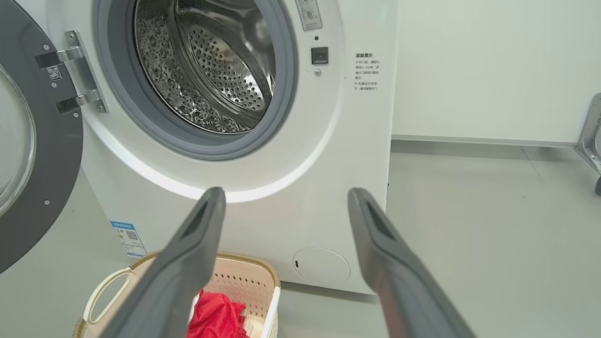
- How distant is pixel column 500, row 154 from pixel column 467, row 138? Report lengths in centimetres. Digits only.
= 12.5
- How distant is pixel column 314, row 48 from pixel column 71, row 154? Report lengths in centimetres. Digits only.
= 38.7
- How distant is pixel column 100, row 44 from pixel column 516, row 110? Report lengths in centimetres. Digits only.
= 99.4
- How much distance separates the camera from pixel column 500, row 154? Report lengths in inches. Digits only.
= 39.3
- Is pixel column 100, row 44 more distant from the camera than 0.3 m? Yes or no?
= Yes.
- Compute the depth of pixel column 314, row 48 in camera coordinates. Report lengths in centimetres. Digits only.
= 37.3
